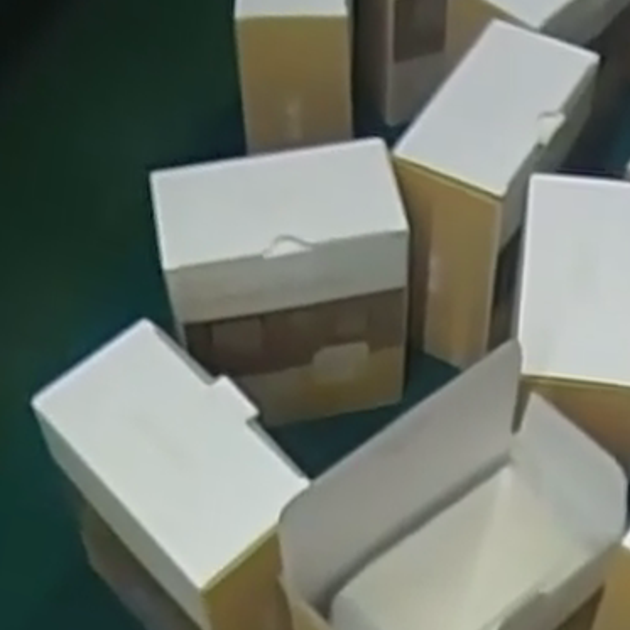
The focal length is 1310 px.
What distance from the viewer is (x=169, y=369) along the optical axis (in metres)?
0.588

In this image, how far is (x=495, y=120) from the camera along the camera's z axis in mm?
671

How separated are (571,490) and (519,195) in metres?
0.174

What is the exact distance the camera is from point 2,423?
0.856 metres

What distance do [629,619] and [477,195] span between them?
0.210m

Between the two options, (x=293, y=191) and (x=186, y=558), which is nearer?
(x=186, y=558)

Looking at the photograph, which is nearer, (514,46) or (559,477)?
(559,477)

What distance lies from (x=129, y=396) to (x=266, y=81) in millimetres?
260

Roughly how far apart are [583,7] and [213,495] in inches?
14.33

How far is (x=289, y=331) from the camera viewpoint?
67.7 cm

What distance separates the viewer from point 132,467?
1.840 ft

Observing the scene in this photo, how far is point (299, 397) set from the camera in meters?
0.724

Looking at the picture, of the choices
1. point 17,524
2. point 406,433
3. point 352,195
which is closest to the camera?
point 406,433

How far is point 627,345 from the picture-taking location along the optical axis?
25.96 inches

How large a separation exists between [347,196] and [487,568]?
0.191m

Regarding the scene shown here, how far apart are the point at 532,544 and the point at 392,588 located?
2.42 inches

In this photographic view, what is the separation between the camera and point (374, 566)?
0.551m

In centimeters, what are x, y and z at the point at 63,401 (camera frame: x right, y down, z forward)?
(-10.9, 3.7, 57.8)

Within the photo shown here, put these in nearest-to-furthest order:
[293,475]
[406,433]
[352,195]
1. [406,433]
2. [293,475]
3. [352,195]

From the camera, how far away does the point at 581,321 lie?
0.663 meters

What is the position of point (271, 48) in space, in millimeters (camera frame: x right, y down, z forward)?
(-25, -153, 741)

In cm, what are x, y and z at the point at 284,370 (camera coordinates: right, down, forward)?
(-1.6, 2.9, 70.5)

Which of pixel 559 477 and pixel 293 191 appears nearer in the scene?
pixel 559 477
